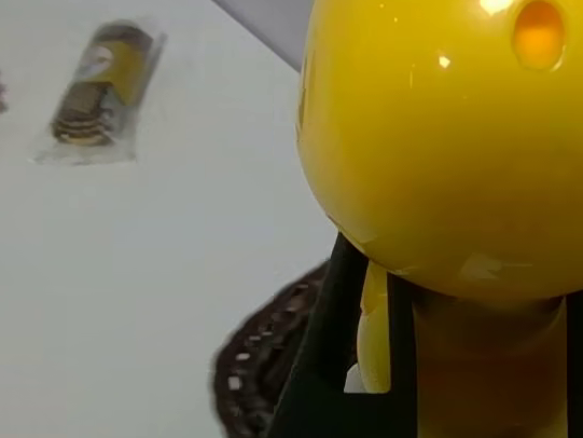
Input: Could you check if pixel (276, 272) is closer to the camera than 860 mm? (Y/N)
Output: Y
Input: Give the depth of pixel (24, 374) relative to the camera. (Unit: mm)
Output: It's 383 mm away.
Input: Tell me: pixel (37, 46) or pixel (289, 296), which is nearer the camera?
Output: Pixel (289, 296) is the nearer one.
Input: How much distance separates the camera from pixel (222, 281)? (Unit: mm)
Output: Looks like 415 mm.
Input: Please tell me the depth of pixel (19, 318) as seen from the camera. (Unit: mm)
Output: Looks like 405 mm.
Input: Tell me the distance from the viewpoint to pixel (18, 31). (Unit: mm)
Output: I'd estimate 569 mm.
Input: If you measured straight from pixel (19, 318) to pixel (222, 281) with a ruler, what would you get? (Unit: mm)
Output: Somewhere around 106 mm.
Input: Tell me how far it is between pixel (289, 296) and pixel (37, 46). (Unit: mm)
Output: Somewhere around 389 mm.
